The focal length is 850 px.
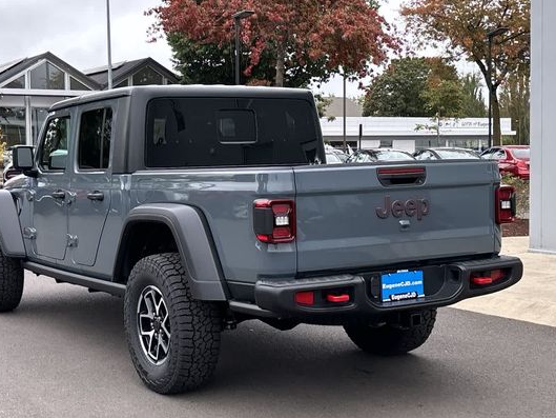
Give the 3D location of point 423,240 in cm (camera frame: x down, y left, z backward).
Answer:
(19, -86, -502)

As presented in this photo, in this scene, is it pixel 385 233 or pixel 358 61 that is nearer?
pixel 385 233

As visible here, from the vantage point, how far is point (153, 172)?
5.48 m

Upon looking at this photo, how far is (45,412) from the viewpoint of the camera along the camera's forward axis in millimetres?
4865

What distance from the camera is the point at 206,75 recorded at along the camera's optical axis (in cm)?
4123

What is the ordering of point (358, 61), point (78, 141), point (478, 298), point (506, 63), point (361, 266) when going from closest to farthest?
1. point (361, 266)
2. point (78, 141)
3. point (478, 298)
4. point (358, 61)
5. point (506, 63)

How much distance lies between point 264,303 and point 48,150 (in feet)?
11.1

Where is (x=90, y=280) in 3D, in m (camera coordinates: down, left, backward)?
(0.52, 1.37, -6.14)

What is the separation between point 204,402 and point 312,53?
23748mm

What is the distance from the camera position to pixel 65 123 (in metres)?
6.83

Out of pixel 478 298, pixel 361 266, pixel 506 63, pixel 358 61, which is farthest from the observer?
pixel 506 63

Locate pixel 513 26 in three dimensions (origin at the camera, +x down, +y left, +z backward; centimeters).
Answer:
(-818, -1059, -3841)

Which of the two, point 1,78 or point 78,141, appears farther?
point 1,78

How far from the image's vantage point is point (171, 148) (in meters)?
6.10

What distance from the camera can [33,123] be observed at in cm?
4437

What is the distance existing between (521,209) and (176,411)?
11742 mm

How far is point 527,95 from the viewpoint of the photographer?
71.4 m

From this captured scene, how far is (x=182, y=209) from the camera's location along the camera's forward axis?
16.4 feet

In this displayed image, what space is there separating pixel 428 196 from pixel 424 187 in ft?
0.23

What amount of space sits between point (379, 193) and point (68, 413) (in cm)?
219

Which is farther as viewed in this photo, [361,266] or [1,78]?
[1,78]

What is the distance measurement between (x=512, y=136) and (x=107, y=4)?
52.5 m

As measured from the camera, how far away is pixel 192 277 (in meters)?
4.87
